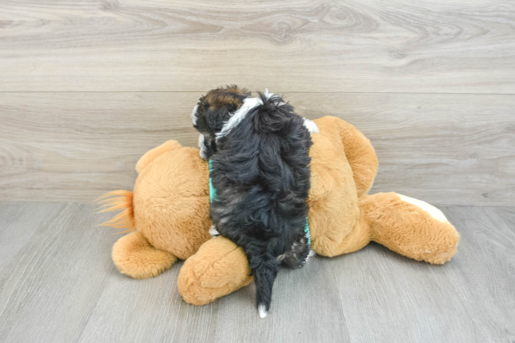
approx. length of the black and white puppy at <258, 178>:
27 centimeters
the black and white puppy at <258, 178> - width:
11 centimeters
